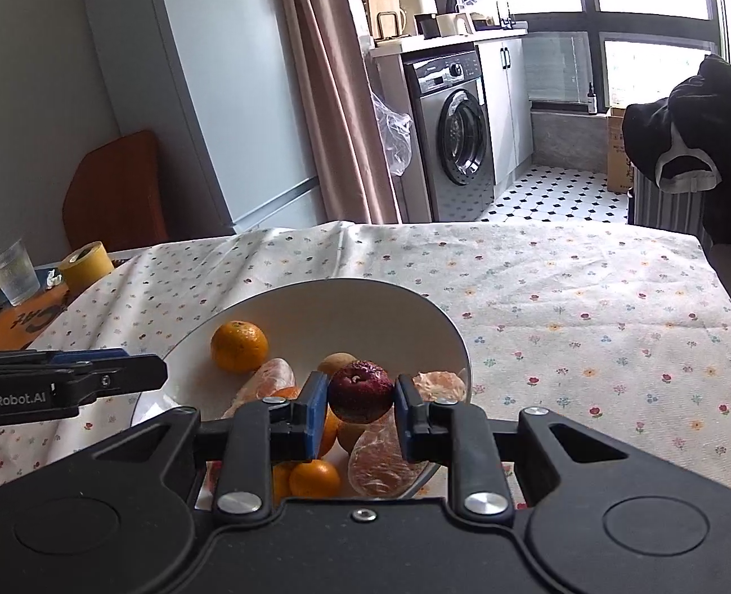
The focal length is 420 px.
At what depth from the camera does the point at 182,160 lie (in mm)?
1002

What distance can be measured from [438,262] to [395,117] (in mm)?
1135

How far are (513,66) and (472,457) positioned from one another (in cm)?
257.1

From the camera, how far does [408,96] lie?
1.460m

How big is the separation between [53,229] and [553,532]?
1.495 meters

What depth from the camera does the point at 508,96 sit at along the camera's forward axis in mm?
2083

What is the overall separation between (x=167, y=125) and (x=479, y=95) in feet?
4.796

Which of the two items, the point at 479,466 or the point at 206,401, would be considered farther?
the point at 206,401

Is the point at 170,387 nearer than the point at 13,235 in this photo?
Yes

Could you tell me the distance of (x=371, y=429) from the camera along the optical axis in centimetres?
18.9

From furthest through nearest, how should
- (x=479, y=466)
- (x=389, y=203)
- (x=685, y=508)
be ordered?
(x=389, y=203)
(x=479, y=466)
(x=685, y=508)

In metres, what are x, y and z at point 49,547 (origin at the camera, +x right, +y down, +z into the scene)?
(-0.044, 0.035, 0.038)

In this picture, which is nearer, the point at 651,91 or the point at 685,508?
the point at 685,508

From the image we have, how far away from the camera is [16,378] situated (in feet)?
0.369

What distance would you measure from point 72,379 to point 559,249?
378mm

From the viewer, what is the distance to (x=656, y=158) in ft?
2.674

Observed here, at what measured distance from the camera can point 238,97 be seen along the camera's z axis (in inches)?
37.54

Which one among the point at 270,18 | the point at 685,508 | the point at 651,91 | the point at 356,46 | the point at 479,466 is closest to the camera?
the point at 685,508

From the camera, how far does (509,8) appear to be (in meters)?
2.101

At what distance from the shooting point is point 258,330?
290mm

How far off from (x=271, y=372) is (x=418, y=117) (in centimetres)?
148.8

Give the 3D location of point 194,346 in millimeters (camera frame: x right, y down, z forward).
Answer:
(-125, 37, 289)

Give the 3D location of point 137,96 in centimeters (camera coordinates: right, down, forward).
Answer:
(-65.9, -57.3, 98.0)
